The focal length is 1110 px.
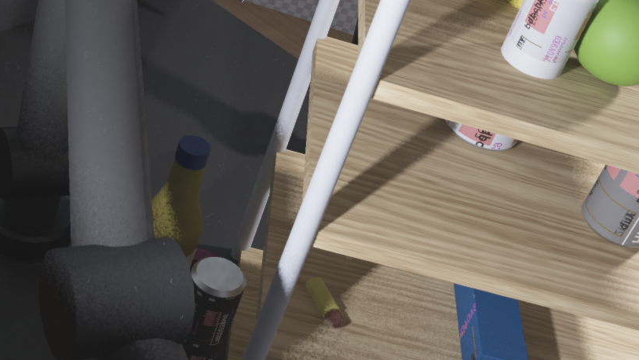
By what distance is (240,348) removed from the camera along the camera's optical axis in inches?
44.93

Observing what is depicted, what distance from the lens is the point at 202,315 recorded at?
1040 millimetres

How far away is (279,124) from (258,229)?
0.203 meters

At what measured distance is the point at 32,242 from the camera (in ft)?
3.763

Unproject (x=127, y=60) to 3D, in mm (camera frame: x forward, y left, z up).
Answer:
(817, 141, 87)

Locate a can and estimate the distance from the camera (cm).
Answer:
(212, 312), 103.6 cm

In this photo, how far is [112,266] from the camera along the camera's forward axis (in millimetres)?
700

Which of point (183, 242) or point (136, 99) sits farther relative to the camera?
point (183, 242)

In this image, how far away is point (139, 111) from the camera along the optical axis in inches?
31.49

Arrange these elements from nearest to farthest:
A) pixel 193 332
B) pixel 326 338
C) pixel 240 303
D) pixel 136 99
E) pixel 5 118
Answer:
1. pixel 136 99
2. pixel 326 338
3. pixel 193 332
4. pixel 240 303
5. pixel 5 118

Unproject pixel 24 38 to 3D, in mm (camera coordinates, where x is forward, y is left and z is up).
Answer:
(1480, 392, 187)

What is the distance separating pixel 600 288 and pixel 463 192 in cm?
14.0

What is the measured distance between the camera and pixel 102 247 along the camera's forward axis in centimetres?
71.5

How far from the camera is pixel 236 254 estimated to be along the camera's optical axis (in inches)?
49.76

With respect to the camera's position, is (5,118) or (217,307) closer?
(217,307)

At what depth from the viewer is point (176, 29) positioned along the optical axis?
63.60 inches

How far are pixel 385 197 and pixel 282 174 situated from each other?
0.810 feet

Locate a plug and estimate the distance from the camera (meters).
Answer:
(325,302), 0.998 meters
